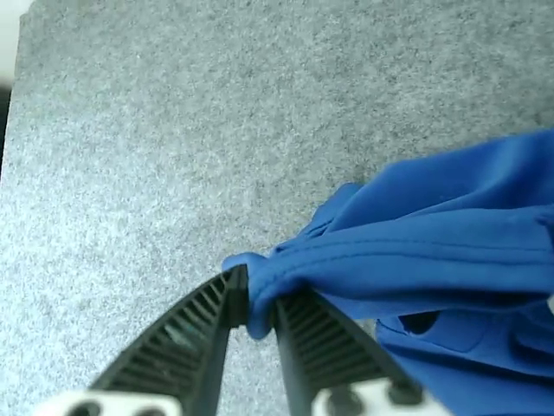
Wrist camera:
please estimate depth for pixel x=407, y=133 24.4 cm
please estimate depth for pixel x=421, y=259 11.5 cm
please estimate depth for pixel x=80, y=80 40.9 cm
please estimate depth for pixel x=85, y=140 38.3 cm
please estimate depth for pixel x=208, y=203 30.0 cm
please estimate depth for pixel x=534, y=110 21.5 cm
